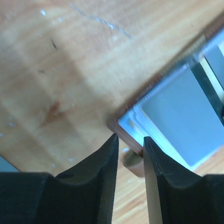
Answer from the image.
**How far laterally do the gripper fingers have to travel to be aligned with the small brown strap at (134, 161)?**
Right by 0.003 m

